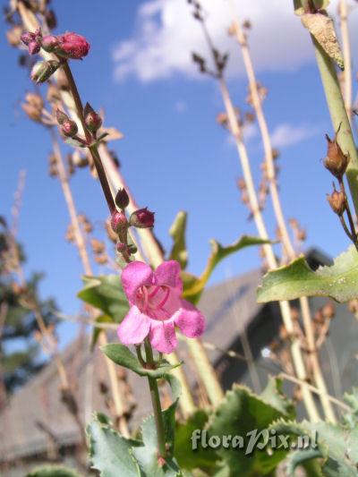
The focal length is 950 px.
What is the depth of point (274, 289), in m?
0.300
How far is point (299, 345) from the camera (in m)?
0.531
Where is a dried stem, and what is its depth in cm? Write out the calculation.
Location: (277, 206)
Endpoints: (231, 2), (328, 417)
Apparent span = √((328 - 231)² + (417 - 2)²) = 426 px
Real span ≈ 25.1 cm
Distance from the camera = focal length × real span / apparent span = 950 × 25.1 / 426 = 56.0 cm
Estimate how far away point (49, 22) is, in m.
0.530
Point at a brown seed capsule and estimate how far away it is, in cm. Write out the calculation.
Location: (336, 158)
Endpoints: (327, 134), (340, 178)
Apparent span = √((340 - 327)² + (178 - 134)²) = 46 px
Real span ≈ 1.4 cm
Distance from the camera = focal length × real span / apparent span = 950 × 1.4 / 46 = 28.9 cm
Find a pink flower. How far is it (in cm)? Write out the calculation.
Location: (157, 307)
Endpoints: (139, 261), (174, 348)
Apparent span = √((174 - 139)² + (348 - 261)²) = 94 px
Real span ≈ 2.8 cm
Distance from the camera = focal length × real span / apparent span = 950 × 2.8 / 94 = 28.3 cm
